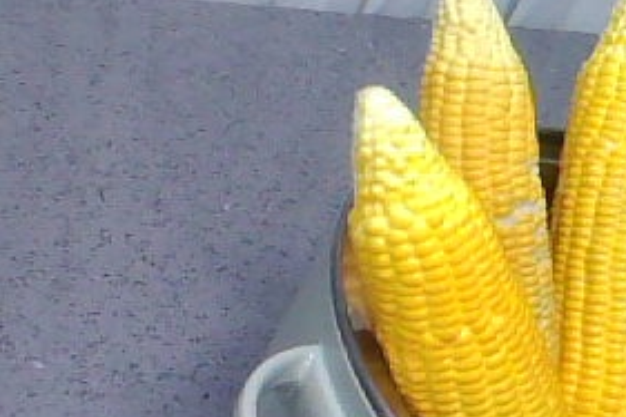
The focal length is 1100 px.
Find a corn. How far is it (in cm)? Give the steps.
Position in the image: (451, 313)
Endpoints: (391, 372), (531, 314)
Size in the image = sqrt((531 - 391)**2 + (372 - 314)**2) = 152 px
Actual size ~ 4.4 cm
Distance from the camera = focal length * actual size / size in the image = 1100 * 4.4 / 152 = 31.8 cm
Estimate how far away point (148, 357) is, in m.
0.478
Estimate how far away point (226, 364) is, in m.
0.490
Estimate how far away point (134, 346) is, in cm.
48.0
